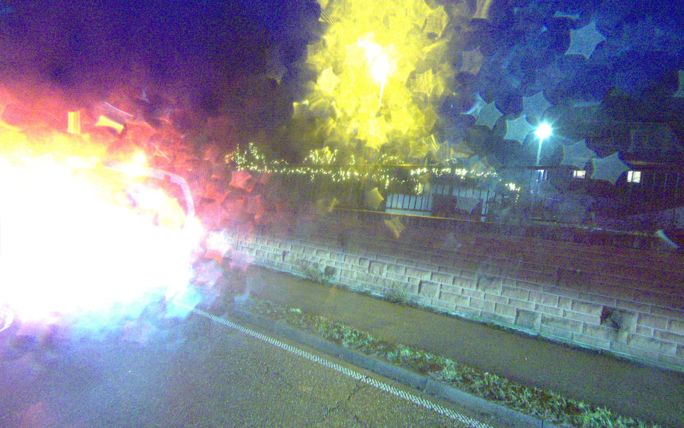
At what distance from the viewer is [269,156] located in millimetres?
22167

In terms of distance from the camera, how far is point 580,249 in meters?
5.50

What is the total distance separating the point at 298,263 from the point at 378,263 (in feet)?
6.99

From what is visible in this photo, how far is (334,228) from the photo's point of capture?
796cm

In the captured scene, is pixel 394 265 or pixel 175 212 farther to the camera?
pixel 394 265

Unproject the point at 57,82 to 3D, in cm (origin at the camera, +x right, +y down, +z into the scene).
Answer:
(-260, -124, 320)

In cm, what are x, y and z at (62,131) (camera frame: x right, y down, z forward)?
(-270, -85, 339)

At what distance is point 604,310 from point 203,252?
19.1 feet

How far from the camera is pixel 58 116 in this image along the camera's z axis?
3431mm

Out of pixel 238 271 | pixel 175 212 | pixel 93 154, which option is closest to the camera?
pixel 93 154

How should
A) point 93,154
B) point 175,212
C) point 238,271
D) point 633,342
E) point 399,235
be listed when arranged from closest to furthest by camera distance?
point 93,154 → point 175,212 → point 633,342 → point 399,235 → point 238,271

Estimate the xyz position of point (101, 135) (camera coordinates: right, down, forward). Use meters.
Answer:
(-2.42, -0.85, 3.51)

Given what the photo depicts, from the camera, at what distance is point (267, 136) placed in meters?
21.8

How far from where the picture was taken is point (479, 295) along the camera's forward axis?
6196mm

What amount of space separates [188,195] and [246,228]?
509 cm

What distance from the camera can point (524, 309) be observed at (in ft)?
19.1

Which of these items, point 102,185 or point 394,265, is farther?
point 394,265

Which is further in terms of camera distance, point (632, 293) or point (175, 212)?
point (632, 293)

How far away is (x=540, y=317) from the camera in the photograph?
5.66m

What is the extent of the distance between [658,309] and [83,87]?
748cm

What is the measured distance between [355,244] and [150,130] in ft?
15.3

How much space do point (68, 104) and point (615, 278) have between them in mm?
7156

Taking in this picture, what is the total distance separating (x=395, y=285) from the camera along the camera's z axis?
704cm
